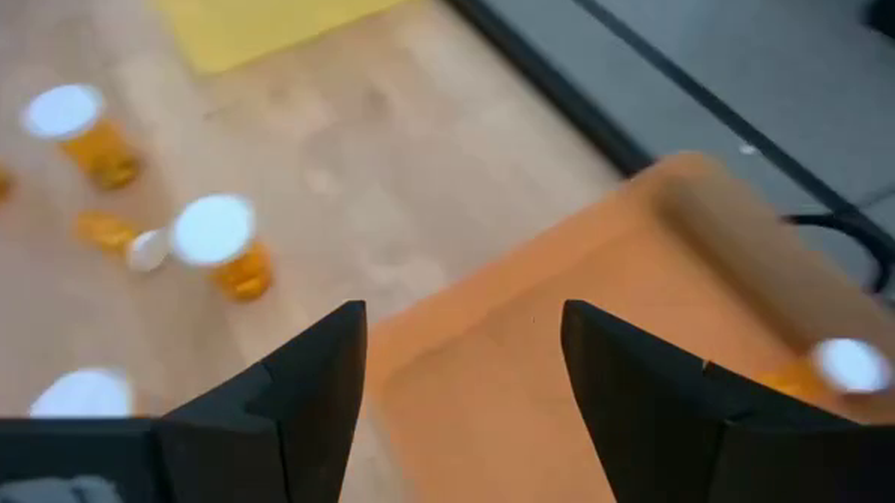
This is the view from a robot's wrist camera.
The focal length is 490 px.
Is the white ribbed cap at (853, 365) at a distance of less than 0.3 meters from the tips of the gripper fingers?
Yes
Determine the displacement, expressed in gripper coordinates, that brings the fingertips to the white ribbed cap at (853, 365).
Right by 0.206 meters, down by 0.088 meters, forward by 0.105 meters
